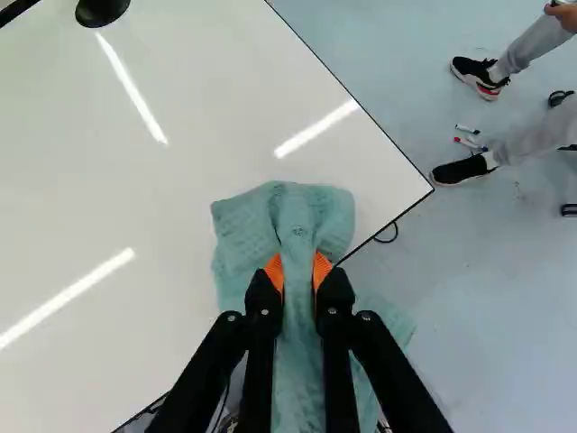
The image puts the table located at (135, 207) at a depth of 25.3 centimetres.
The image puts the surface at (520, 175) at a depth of 107.7 centimetres.
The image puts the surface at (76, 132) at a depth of 27.0 centimetres.
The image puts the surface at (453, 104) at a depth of 115.5 centimetres.
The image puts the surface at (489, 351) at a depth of 94.9 centimetres.
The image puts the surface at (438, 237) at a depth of 102.6 centimetres.
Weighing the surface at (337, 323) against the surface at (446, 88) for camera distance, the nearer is the surface at (337, 323).
